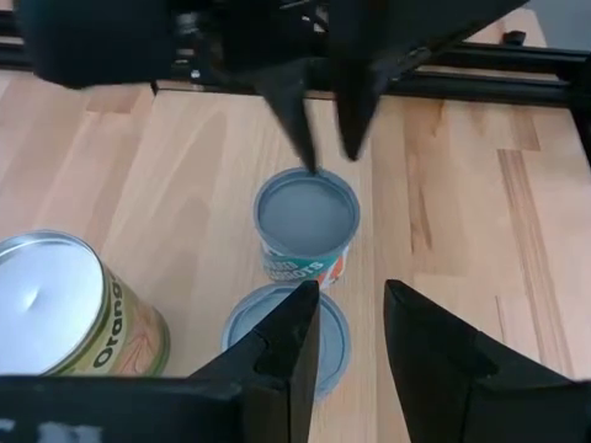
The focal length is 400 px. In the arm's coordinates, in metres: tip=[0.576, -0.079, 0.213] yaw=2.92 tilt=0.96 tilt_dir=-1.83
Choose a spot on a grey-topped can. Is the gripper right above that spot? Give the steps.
Grey-topped can: at (261, 302)
Spot straight below the gripper: (311, 420)
Offset right in the picture ≈ -0.033 m
Offset up in the picture ≈ 0.043 m
Picture right, in the arm's axes = (cos(yaw), sin(yaw)) = (cos(2.92), sin(2.92)) = (-0.976, 0.220)
Picture up, in the arm's axes = (-sin(yaw), cos(yaw)) = (-0.220, -0.976)
Move = offset right · picture right + offset up · picture up = -0.033 · (-0.976, 0.220) + 0.043 · (-0.220, -0.976) = (0.023, -0.049) m
Target = tip + move = (0.576, -0.079) + (0.023, -0.049) = (0.599, -0.128) m
Length of the move = √(0.023² + (-0.049)²) = 0.054 m
Lined up (within 0.02 m)? 0.054 ≥ 0.02, so no
